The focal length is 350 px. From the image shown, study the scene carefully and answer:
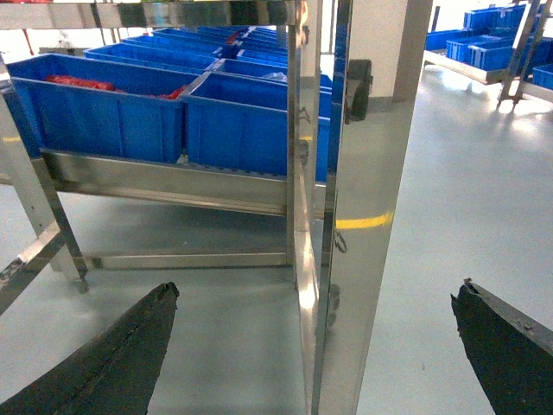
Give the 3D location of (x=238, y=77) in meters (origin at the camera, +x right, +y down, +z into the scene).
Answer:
(-0.137, -0.444, 1.111)

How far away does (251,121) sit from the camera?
852 mm

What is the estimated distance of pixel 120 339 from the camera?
0.077m

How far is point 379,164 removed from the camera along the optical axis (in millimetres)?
198

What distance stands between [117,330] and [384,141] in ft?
0.526

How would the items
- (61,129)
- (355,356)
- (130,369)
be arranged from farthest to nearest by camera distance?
(61,129), (355,356), (130,369)

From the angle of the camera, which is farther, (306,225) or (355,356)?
(306,225)

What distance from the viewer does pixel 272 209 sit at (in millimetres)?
913

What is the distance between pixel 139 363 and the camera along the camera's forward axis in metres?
0.083

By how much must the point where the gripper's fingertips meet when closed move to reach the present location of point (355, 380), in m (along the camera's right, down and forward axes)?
(0.057, 0.124, 0.204)

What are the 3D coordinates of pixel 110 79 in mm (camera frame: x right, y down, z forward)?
(-541, -431, 1088)

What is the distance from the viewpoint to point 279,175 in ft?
3.055

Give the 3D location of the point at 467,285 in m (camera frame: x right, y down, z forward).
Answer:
(0.052, 0.020, 0.096)

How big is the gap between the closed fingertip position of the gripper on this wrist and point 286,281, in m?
0.873

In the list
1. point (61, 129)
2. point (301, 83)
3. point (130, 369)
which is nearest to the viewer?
point (130, 369)

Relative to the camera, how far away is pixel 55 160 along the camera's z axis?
83.3cm

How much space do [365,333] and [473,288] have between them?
20.0cm

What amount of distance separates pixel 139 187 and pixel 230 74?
1.687 ft

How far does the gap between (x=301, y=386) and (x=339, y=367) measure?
463 millimetres

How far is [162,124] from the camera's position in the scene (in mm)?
845

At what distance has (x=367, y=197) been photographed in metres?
0.209

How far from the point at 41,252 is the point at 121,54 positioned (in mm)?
1006

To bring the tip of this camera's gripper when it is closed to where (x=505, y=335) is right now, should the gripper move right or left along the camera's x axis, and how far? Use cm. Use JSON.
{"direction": "right", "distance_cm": 4.2}

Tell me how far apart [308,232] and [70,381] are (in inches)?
30.24

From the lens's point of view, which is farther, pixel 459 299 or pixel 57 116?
pixel 57 116

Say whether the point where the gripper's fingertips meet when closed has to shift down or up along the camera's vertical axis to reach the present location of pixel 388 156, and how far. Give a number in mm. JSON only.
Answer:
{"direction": "up", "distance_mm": 56}

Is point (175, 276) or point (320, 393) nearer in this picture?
point (320, 393)
